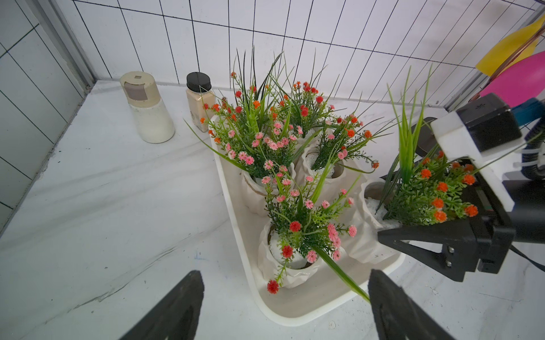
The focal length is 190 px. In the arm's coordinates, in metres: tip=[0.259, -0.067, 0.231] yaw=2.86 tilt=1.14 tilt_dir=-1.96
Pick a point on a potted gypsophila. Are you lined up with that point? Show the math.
Potted gypsophila: pixel (361, 223)
Spot straight below the gripper: (247, 310)
Offset right in the picture ~ 0.119 m
Offset up in the picture ~ 0.076 m
Picture right, in the arm's axes = (cos(yaw), sin(yaw)) = (cos(2.86), sin(2.86)) = (-0.961, 0.278)
Picture up, in the arm's axes = (-sin(yaw), cos(yaw)) = (-0.278, -0.961)
Move = offset right * picture right + offset up * picture up = 0.119 * (-0.961, 0.278) + 0.076 * (-0.278, -0.961) = (-0.135, -0.040) m
Target = tip + move = (0.259, -0.067) + (-0.135, -0.040) = (0.124, -0.107) m
Distance to move = sqrt((-0.135)**2 + (-0.040)**2) = 0.141 m
Lined up (within 0.02 m)? 0.141 >= 0.02, so no
